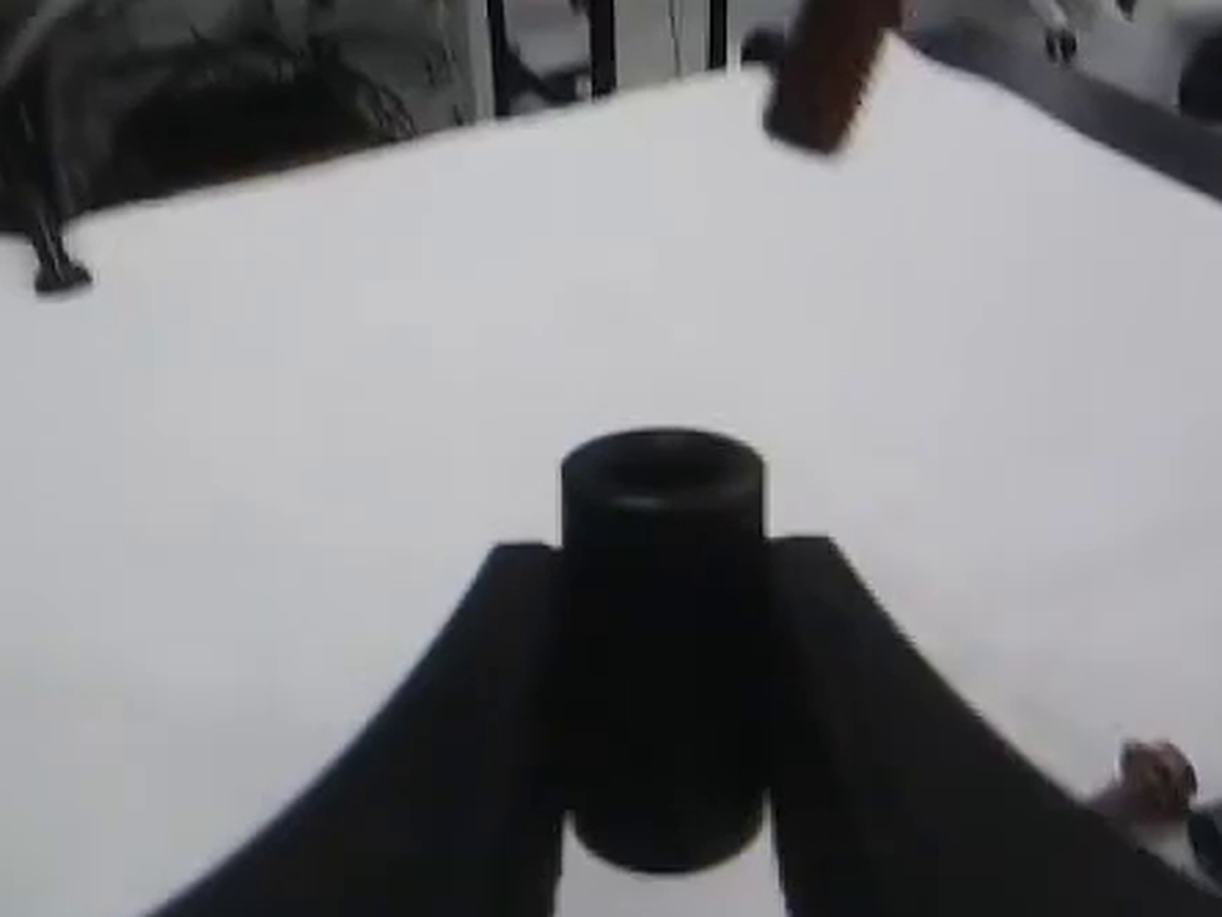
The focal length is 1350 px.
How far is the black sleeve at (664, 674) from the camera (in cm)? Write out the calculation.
Actual size: about 3.6 cm
Edge pixels: (664, 428), (664, 874)
Apparent size = 874 - 428 = 446 px
Depth = focal length * actual size / apparent size = 1350 * 3.6 / 446 = 10.9 cm
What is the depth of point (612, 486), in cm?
10.7
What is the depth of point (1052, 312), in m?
0.557
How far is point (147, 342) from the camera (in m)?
0.524
